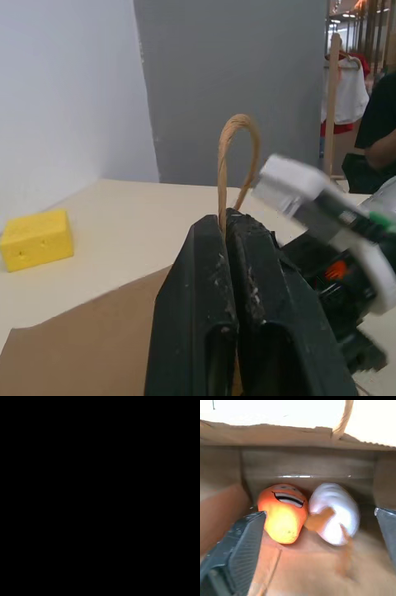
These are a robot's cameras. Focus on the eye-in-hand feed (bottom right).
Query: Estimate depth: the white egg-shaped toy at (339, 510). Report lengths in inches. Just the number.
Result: 7
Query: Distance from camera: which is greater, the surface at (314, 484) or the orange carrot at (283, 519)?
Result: surface at (314, 484)
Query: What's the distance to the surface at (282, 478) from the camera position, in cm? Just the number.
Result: 24
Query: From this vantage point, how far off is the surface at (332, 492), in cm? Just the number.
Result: 20
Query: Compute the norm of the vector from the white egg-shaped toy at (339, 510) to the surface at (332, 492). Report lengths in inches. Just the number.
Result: 1
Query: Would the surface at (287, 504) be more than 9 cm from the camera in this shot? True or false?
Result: true
